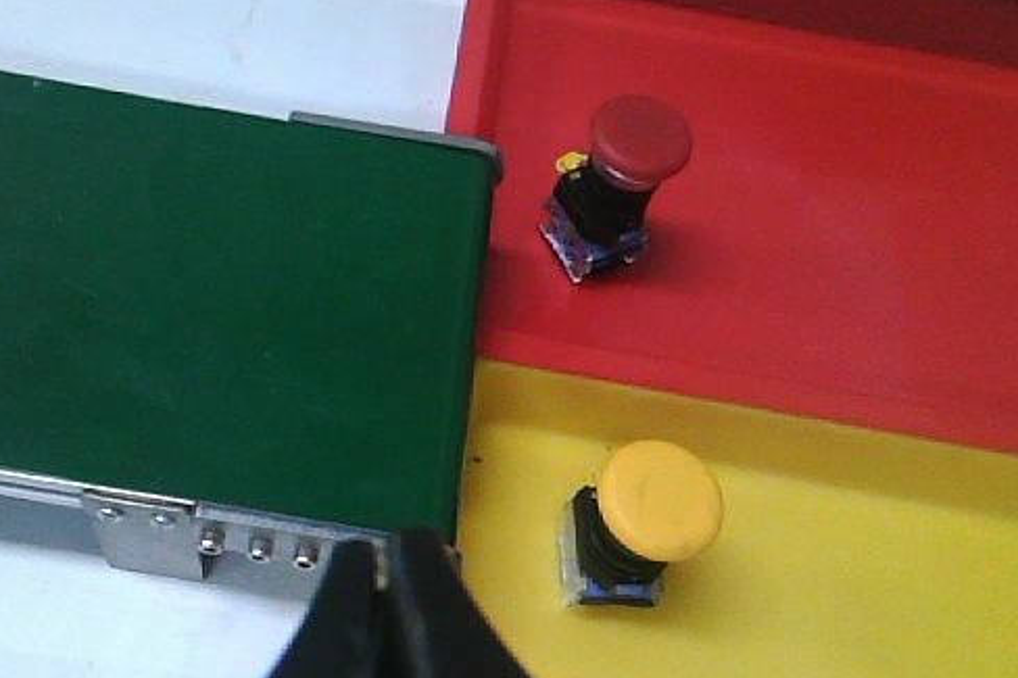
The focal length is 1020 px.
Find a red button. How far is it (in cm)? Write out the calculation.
Pixel: (641, 132)
Endpoints: (593, 140), (691, 140)
Apparent span = 691 - 593 = 98 px
True span: about 3.6 cm
Distance from the camera = focal length * true span / apparent span = 1020 * 3.6 / 98 = 37.5 cm
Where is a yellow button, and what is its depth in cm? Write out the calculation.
Pixel: (660, 497)
Endpoints: (602, 472), (715, 529)
Apparent span = sqrt((715 - 602)^2 + (529 - 472)^2) = 127 px
True span: about 3.7 cm
Distance from the camera = focal length * true span / apparent span = 1020 * 3.7 / 127 = 29.7 cm
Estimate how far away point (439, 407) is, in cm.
32.4
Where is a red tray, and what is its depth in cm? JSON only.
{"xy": [845, 265], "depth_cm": 44.6}
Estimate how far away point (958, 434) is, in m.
0.373
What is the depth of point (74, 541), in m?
0.365
